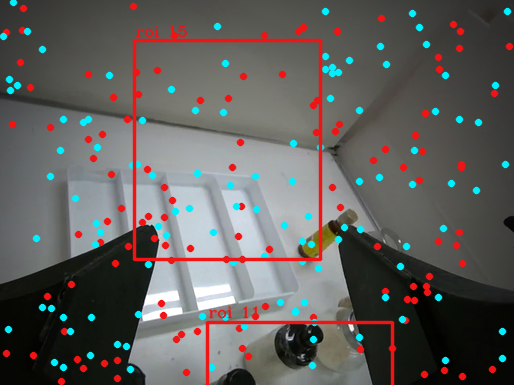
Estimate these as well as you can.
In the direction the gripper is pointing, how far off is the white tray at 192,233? 9 inches
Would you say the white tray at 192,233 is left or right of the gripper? left
